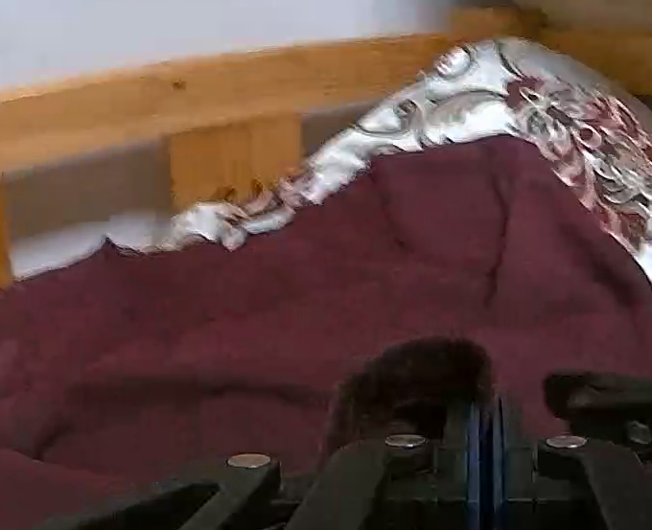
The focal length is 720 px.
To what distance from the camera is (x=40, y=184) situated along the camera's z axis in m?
0.534

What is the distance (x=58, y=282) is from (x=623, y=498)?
44.4cm

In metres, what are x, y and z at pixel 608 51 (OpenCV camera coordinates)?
(0.253, -0.198, 0.603)

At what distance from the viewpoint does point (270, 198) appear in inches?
21.48

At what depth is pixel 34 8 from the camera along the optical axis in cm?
53.3

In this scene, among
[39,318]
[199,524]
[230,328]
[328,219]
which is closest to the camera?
[199,524]

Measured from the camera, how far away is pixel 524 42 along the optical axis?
558 mm

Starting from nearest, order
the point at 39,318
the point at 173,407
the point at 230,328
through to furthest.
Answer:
the point at 173,407 → the point at 230,328 → the point at 39,318

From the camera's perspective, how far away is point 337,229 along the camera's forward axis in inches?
19.06

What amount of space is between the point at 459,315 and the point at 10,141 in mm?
344

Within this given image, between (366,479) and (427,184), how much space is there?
406 millimetres

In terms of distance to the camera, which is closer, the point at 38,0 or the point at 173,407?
the point at 173,407

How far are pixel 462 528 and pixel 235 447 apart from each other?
250 millimetres

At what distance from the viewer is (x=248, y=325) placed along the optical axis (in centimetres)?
39.6

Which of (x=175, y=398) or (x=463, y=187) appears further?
(x=463, y=187)

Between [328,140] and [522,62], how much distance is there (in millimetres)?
183

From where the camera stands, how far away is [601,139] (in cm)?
47.9

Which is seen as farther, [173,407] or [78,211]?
[78,211]

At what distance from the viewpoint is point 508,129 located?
1.654 feet

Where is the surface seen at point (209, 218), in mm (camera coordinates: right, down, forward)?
(-89, -34, 544)

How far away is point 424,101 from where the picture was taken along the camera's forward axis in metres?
0.546

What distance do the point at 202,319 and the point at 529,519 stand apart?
34.6cm

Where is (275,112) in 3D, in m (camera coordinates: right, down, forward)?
(-0.044, -0.125, 0.588)
